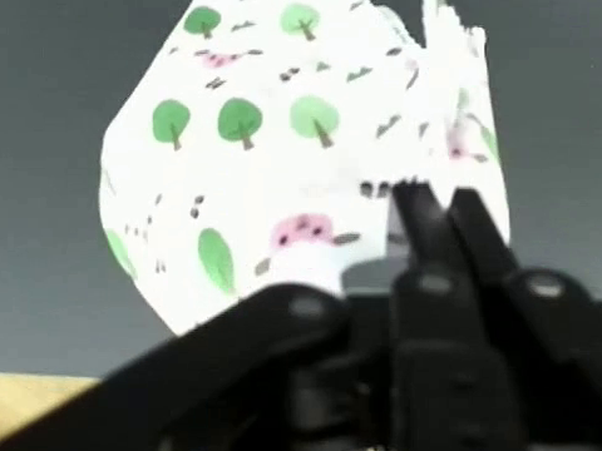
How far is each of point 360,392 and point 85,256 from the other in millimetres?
430

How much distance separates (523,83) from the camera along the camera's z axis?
0.474m

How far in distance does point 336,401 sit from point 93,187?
40.0 cm

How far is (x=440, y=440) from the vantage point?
9.2 cm

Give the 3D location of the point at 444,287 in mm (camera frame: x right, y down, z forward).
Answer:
(20, 8, 128)

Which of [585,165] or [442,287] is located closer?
[442,287]

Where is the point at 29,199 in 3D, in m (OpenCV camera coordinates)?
(-0.152, -0.015, 0.511)

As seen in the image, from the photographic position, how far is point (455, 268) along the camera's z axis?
0.457ft

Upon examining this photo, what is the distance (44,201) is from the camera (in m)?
0.511

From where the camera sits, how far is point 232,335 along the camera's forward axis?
0.115 metres

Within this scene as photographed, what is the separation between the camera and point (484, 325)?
126mm

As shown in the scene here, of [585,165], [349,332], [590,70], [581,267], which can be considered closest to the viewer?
[349,332]

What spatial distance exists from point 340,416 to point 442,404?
3.3 centimetres

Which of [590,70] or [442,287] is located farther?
[590,70]

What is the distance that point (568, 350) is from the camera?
11.1 centimetres

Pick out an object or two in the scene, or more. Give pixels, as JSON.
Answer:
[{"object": "cloth", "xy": [269, 157]}]

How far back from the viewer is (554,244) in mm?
543

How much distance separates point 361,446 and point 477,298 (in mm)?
26
